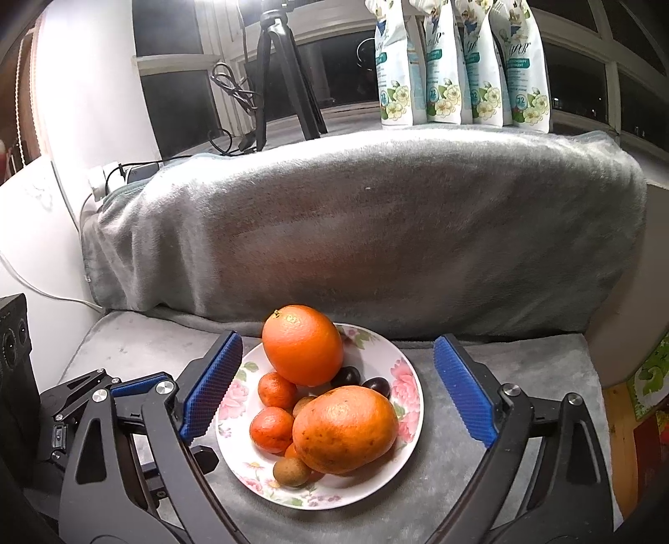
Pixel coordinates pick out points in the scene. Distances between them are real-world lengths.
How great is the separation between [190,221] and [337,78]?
0.84 metres

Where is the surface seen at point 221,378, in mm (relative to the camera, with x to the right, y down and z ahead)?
(-46, 45, 89)

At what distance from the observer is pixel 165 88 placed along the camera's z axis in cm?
54.7

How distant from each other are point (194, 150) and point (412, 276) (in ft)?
2.83

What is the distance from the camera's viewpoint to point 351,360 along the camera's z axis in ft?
0.76

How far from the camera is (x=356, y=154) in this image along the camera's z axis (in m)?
0.16

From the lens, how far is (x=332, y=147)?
0.17 m

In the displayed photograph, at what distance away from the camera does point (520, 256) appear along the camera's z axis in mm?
166

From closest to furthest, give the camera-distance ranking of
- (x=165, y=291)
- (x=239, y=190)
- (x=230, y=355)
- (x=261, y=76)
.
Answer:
1. (x=230, y=355)
2. (x=239, y=190)
3. (x=261, y=76)
4. (x=165, y=291)

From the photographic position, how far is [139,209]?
0.787ft

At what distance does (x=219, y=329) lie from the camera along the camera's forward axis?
31.6 cm

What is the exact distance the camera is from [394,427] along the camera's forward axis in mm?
137

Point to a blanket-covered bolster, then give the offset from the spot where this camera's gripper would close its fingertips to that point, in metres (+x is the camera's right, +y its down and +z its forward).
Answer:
[368,234], offset (0.023, -0.059, 0.061)

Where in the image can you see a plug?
(104, 176)

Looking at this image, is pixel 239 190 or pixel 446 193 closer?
pixel 446 193

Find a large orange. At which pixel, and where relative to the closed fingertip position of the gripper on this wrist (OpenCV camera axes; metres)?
[301, 345], offset (-0.027, 0.023, 0.054)

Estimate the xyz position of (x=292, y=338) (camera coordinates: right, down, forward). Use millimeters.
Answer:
(-33, 55, 185)

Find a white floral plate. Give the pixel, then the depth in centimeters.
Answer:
(407, 401), 17.6 centimeters

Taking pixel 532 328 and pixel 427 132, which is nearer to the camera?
pixel 427 132

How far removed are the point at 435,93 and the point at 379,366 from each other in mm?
328

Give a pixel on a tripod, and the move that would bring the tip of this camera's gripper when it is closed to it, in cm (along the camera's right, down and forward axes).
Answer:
(294, 78), offset (-4.4, -22.8, 8.4)

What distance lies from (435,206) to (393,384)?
5.72 inches
